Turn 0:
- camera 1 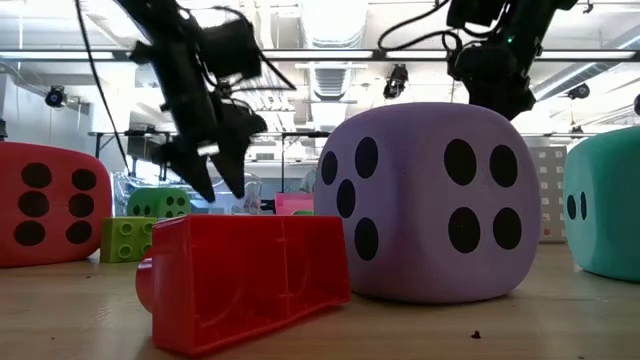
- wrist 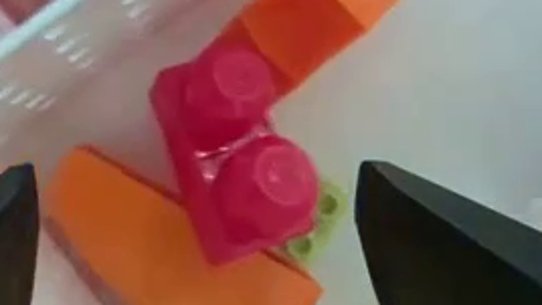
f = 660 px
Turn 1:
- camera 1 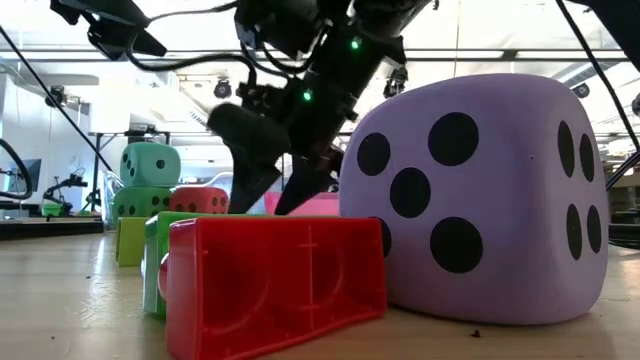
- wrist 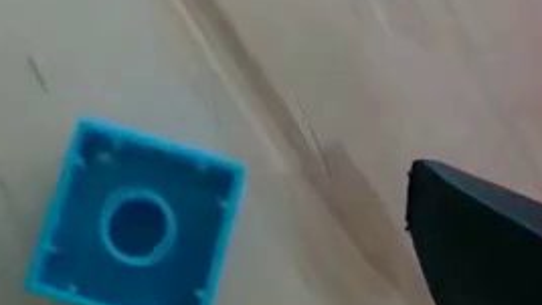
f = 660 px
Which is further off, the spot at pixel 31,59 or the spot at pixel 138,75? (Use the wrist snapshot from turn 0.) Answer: the spot at pixel 138,75
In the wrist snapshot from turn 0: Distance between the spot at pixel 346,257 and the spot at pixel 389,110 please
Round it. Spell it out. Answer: six centimetres
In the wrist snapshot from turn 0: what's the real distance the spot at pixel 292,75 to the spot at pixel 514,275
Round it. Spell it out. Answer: fourteen centimetres
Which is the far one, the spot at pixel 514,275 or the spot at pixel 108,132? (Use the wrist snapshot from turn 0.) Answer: the spot at pixel 108,132
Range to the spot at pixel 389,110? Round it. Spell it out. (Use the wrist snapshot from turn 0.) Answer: twenty-six centimetres
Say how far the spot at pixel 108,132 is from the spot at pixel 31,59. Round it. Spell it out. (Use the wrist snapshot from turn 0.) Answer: ten centimetres
